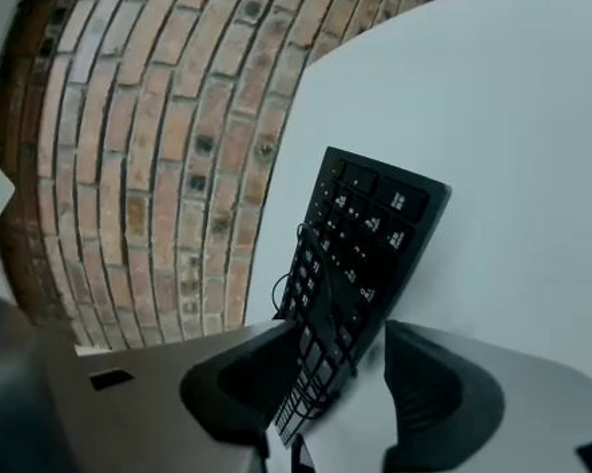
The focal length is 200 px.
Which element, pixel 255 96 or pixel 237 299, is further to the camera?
pixel 237 299

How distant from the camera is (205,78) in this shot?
0.309 m

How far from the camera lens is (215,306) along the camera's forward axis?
53.2 cm

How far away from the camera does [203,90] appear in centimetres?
32.0

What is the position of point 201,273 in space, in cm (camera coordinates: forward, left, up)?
(47.9, 22.7, -8.8)

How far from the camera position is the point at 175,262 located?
17.61 inches

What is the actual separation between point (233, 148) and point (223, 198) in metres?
0.103

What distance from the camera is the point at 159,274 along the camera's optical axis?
1.463 feet

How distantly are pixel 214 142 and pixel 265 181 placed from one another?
0.426 ft

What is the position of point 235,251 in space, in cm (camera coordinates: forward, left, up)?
(48.4, 14.2, -3.7)

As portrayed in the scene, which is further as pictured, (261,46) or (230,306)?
(230,306)

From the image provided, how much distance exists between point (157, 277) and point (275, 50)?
55.1 centimetres

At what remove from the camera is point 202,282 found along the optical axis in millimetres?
490

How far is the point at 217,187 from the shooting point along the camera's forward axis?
0.410m

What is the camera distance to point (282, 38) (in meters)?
0.305

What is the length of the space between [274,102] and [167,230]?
34.4cm
